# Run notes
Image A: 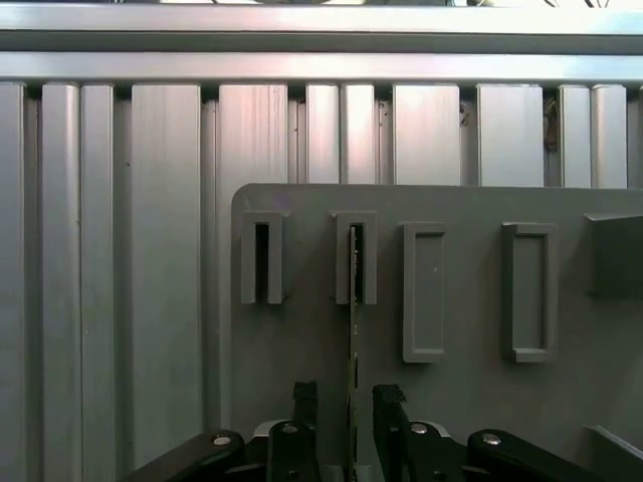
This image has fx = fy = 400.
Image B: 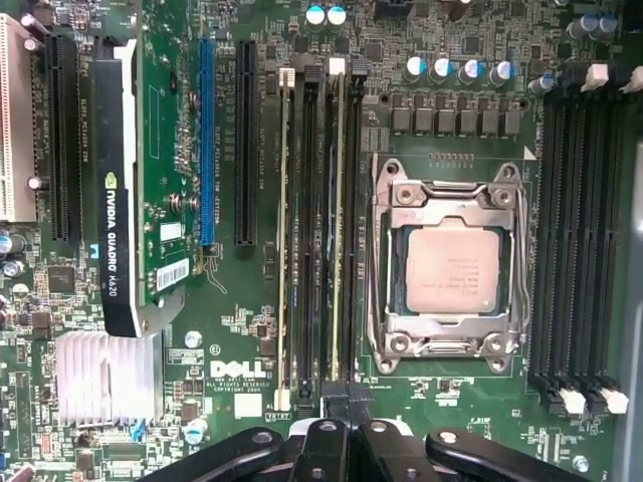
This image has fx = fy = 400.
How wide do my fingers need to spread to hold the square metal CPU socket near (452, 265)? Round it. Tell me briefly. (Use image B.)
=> About 2 inches.
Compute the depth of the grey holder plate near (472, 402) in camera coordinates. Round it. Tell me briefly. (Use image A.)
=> Roughly 7 inches.
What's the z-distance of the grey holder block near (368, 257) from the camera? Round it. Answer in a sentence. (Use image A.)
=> The grey holder block near (368, 257) sits about 6 inches away.
